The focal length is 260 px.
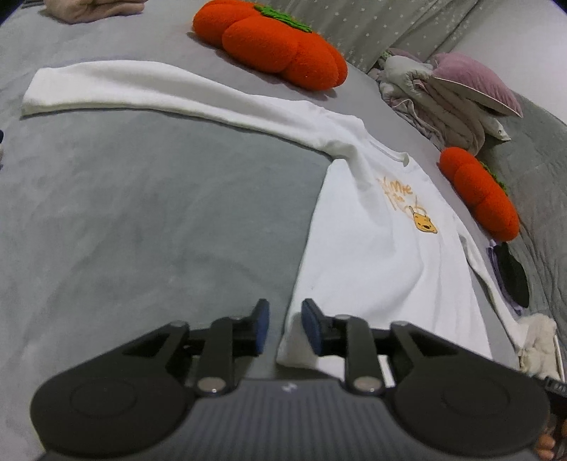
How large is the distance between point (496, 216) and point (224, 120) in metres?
0.76

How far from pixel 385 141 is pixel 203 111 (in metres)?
0.45

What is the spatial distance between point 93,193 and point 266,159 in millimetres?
173

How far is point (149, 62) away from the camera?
0.704 ft

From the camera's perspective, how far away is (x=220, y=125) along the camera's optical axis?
0.26m

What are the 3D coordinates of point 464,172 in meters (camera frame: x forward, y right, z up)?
(0.638, 0.516, 0.213)

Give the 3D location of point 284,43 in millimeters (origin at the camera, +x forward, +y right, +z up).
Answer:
(375, -10, 361)

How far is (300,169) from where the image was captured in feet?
0.94

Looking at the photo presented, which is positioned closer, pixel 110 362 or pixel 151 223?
pixel 110 362

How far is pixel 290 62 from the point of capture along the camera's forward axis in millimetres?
407

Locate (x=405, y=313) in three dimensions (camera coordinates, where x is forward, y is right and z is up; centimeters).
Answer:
(23.3, 11.2, -6.7)

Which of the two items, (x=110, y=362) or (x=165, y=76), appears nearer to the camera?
(x=110, y=362)

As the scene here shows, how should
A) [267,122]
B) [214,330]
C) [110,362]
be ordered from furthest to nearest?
[267,122]
[214,330]
[110,362]

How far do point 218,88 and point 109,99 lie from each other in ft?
0.40

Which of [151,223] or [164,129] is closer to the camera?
[151,223]

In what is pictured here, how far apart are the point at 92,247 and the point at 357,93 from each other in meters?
0.84

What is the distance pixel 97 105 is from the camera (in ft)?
0.58

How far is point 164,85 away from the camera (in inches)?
8.77

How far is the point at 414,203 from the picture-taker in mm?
405

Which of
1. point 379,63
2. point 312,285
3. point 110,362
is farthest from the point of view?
point 379,63

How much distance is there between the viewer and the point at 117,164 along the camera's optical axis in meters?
0.17

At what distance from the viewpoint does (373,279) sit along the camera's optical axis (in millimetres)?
227

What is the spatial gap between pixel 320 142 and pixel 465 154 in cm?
64.4
